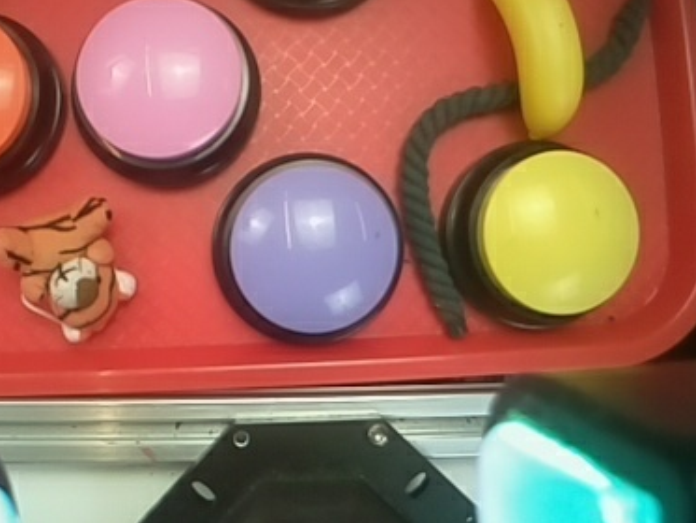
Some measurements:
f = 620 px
The estimated distance from the small plush tiger seen at <68, 271> to the surface at <431, 441> is 182 mm.
The range from the camera to the pink button seen at <167, 79> is 251 mm.
The camera is separated from the small plush tiger seen at <68, 271> by 250 mm.
The banana seen at <534, 43> lies at a distance from the purple button seen at <310, 245> of about 129 mm.
The distance separating the surface at <172, 484> and the yellow button seen at <558, 234> is roughly 195 mm.
Measured from the camera, the surface at <431, 441> is 293 mm away.
The banana seen at <534, 43> appears at a camera distance of 272 mm.
Measured from the camera, the purple button seen at <310, 245> is 259 mm away.
